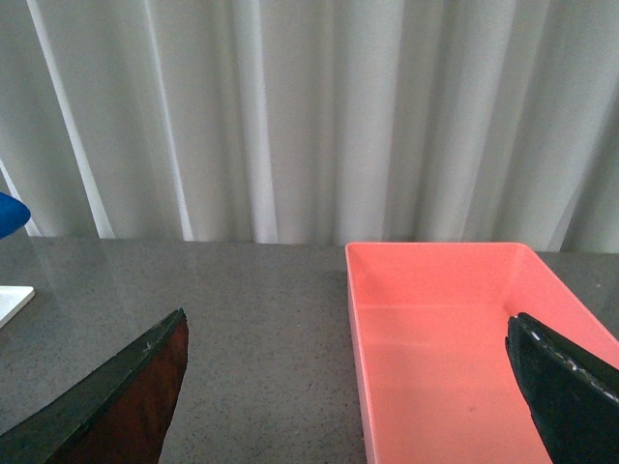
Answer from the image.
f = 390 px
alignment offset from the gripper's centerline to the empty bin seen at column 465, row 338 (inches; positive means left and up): [-8, -11]
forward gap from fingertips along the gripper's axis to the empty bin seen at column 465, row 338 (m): 0.29
